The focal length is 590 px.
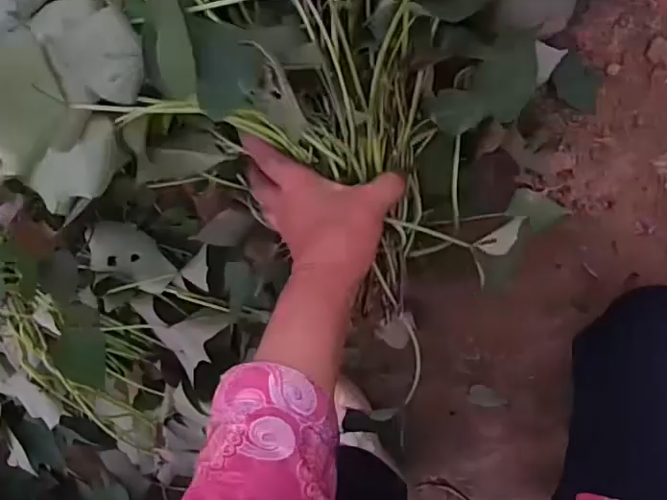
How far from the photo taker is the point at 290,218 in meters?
0.41

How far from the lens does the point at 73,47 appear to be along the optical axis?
0.37 meters

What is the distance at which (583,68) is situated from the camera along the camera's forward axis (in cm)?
44.5

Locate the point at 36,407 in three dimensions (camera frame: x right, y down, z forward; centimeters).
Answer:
(-34.3, 17.9, 59.1)

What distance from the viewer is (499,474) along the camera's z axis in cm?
68.4

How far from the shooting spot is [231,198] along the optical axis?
1.687ft

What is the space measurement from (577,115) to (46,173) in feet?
1.42

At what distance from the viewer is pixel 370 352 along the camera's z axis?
638 millimetres

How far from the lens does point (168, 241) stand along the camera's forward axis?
58.8cm

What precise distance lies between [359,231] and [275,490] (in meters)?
0.18

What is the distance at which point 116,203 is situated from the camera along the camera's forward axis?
52.1 cm

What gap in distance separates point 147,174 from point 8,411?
423 millimetres

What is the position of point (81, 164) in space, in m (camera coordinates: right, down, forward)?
(-0.187, -0.056, 0.400)

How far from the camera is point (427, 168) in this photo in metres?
0.44

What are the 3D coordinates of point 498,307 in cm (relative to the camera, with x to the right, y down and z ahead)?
(16.5, 5.9, 58.0)
